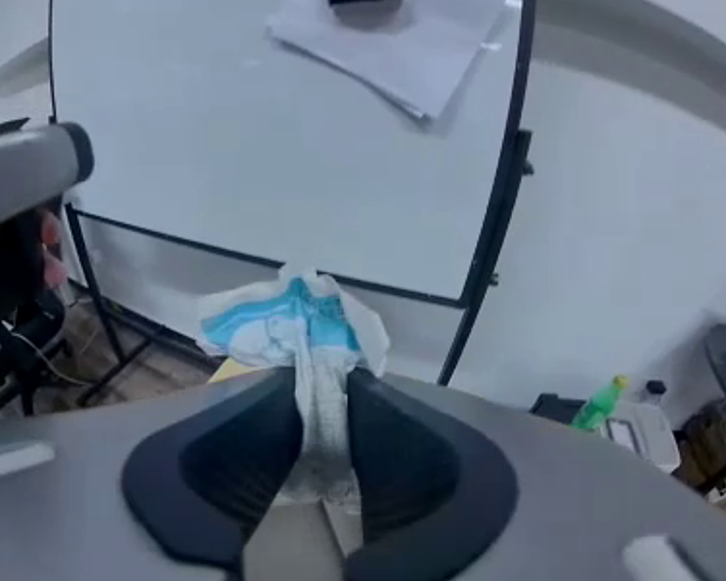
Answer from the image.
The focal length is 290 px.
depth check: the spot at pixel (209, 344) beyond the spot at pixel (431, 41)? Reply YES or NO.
NO
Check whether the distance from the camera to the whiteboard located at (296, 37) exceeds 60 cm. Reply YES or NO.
NO
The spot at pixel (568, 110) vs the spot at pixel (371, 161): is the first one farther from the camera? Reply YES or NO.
YES
